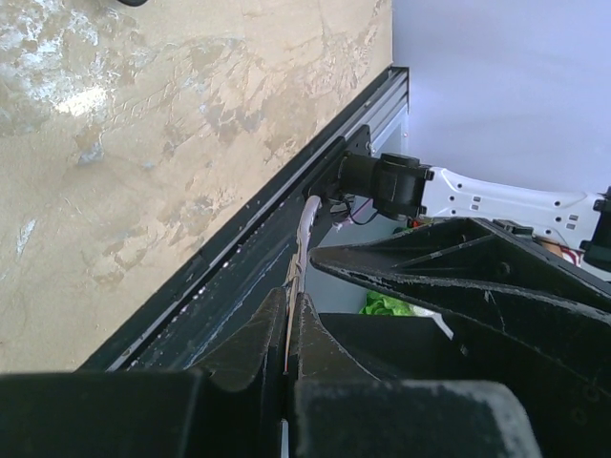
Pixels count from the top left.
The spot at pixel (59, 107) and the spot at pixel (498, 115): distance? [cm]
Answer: 71 centimetres.
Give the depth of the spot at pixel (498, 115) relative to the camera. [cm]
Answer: 70 centimetres.
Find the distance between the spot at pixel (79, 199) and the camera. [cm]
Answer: 27 centimetres.
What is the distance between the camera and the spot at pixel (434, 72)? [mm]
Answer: 710 millimetres.
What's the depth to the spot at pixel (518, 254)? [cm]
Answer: 15 centimetres.
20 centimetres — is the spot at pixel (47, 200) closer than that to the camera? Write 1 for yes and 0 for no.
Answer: 0
